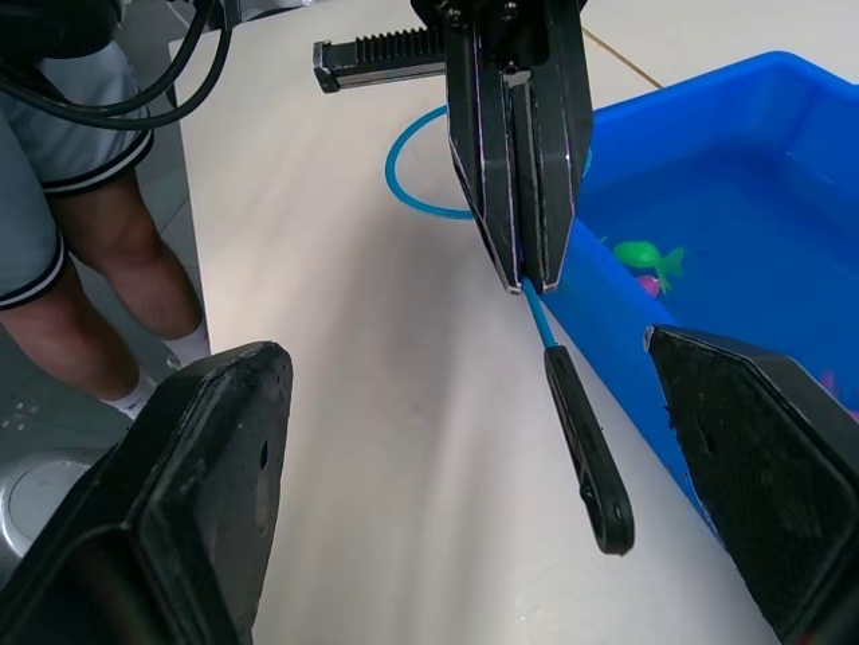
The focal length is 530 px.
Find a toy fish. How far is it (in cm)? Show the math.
Position in the image: (639, 254)
Edges: (632, 240), (681, 276)
Span in the image = √((681 − 632)² + (276 − 240)²) = 61 px
Actual span ≈ 3.3 cm
Depth = focal length × actual span / span in the image = 530 × 3.3 / 61 = 28.7 cm
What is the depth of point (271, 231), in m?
0.385
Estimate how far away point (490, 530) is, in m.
0.239
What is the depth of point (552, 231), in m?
0.122
